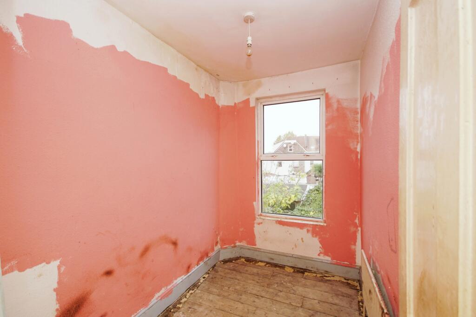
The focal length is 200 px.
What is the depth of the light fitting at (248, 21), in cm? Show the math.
Edge pixels: (249, 12), (249, 56)
Physical size ≈ 33.8 cm
Size in pixels = 56 - 12 = 44 px
Distance from the camera = focal length × physical size / size in pixels = 200 × 33.8 / 44 = 153.6 cm
